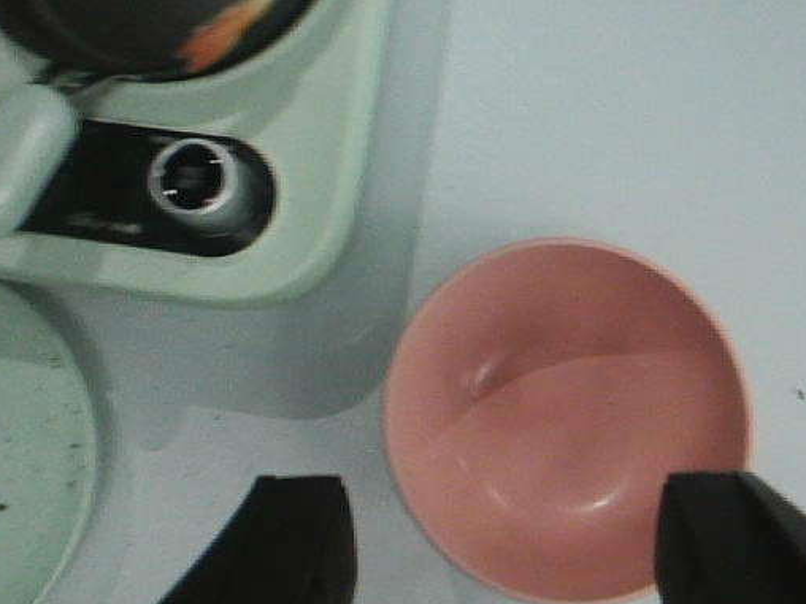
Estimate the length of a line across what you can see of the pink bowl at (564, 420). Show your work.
True size ≈ 13.2 cm
Edge pixels: (451, 558), (666, 276)
Size in pixels = sqrt((666 - 451)^2 + (558 - 276)^2) = 355 px
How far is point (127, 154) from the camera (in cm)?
32.1
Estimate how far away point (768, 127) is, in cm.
36.8
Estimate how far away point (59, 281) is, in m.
0.32
